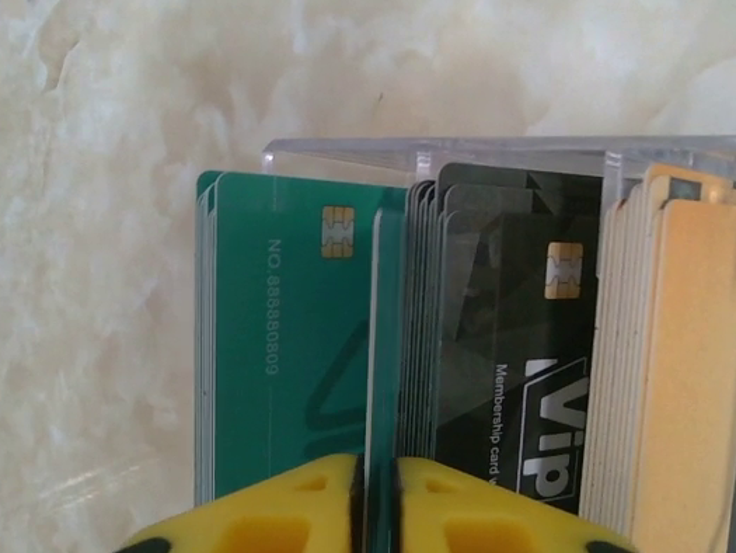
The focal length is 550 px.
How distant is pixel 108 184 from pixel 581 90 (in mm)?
196

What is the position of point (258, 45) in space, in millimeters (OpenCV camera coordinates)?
(-38, -81, 195)

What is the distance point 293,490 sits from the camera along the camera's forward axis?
3.05 inches

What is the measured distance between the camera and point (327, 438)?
11.2cm

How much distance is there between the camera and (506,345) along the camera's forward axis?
0.332 ft

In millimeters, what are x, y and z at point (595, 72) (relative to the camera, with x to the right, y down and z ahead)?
(58, -52, 141)

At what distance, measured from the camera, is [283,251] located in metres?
0.105

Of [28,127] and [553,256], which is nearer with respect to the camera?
[553,256]

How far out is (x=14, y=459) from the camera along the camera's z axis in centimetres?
29.7

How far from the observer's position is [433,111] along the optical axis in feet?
0.536

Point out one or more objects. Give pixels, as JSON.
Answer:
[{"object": "clear plastic box", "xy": [523, 149]}]

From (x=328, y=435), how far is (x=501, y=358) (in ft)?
0.126

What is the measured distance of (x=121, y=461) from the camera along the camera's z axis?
24.9 cm

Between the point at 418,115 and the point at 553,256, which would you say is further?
the point at 418,115

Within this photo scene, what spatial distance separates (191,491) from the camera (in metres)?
0.227

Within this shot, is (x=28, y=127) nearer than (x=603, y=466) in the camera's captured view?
No

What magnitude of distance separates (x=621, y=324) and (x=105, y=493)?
9.96 inches

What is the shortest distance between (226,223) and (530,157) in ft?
0.297
